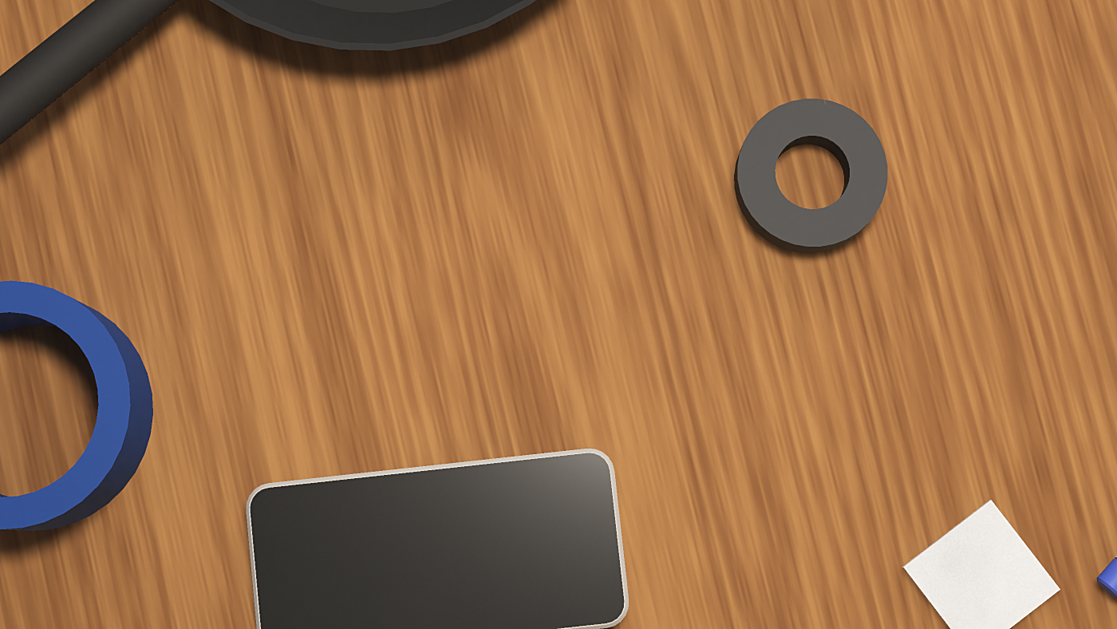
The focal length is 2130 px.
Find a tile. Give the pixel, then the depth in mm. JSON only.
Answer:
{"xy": [981, 574], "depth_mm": 905}

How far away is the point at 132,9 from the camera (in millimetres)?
891

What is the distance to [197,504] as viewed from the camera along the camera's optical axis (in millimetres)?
915

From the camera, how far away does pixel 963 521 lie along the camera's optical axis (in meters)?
0.908

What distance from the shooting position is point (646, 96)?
93.4cm

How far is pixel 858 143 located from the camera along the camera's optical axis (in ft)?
2.991

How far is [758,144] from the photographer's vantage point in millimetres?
912

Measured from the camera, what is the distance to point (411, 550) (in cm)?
90.4

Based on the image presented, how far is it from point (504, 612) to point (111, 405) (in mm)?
186

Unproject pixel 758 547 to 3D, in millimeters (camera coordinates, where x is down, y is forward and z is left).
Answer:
(100, 911, -86)

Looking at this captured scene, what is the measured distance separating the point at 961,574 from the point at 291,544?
28.6 cm

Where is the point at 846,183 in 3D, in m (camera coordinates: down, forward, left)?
(-0.057, 0.921, -0.125)

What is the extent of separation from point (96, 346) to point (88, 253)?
0.068m

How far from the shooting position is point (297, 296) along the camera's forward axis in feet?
3.034

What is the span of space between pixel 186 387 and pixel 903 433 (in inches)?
12.23
